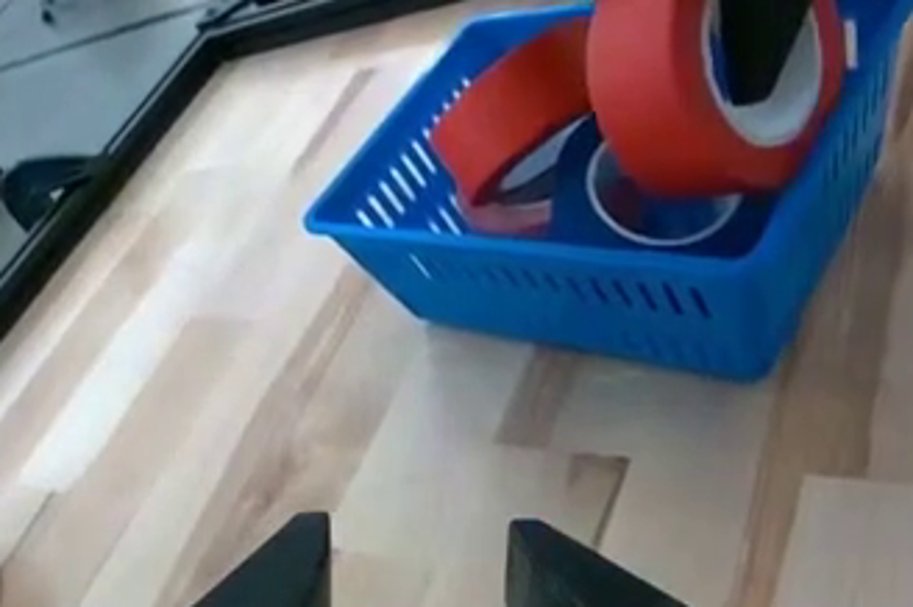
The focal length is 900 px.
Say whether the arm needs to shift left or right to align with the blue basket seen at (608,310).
Right.
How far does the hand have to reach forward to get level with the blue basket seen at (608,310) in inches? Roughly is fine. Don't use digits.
Six inches.
